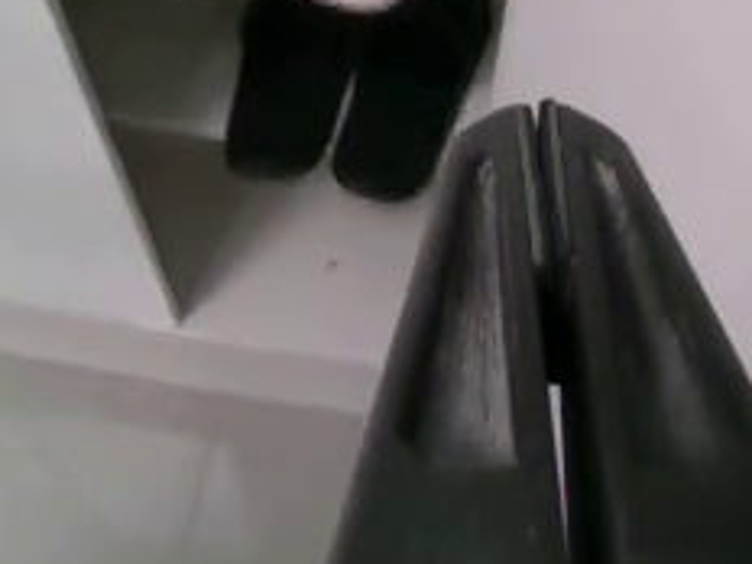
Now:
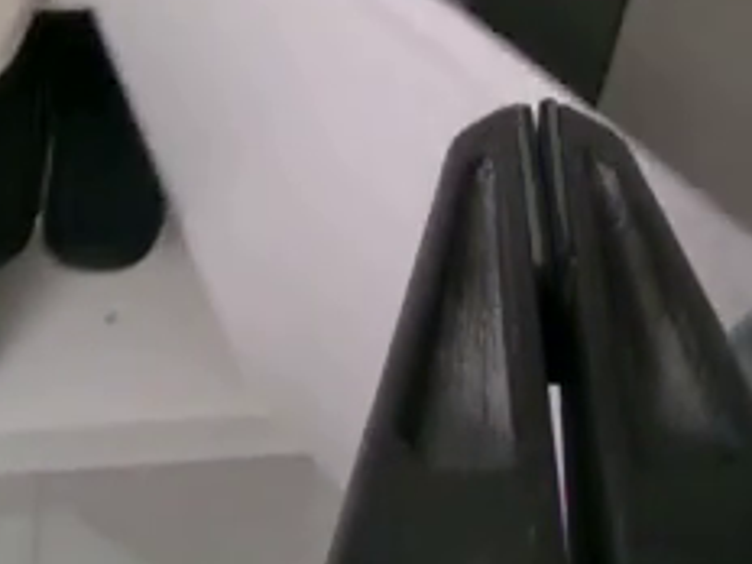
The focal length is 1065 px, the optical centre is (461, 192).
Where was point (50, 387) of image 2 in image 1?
[267, 312]
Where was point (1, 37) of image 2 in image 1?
out of view
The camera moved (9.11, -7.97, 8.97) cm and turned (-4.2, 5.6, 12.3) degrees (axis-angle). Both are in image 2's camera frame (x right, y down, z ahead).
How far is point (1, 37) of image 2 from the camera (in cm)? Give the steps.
Same point in image 1: out of view, so can't triangulate
Estimated depth ≈ 48.0 cm
